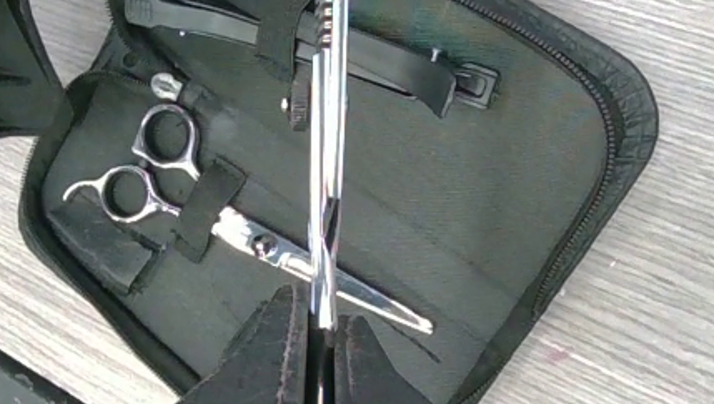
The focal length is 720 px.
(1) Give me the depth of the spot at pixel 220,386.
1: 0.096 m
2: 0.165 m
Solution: 1
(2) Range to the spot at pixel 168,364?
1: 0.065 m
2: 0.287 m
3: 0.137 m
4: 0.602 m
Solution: 2
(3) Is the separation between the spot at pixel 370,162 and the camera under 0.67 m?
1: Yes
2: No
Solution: 1
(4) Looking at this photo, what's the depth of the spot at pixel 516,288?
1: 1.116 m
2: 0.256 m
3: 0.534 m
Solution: 2
